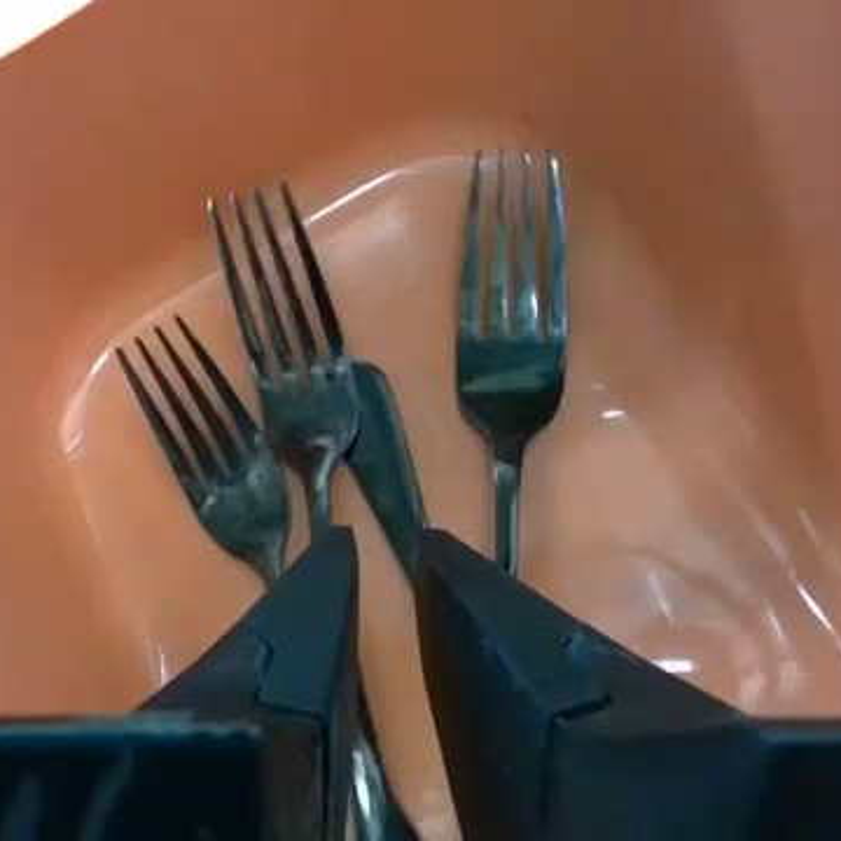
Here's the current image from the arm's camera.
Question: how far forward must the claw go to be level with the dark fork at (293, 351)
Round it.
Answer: 8 centimetres ahead.

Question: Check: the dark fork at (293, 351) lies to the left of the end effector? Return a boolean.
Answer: True

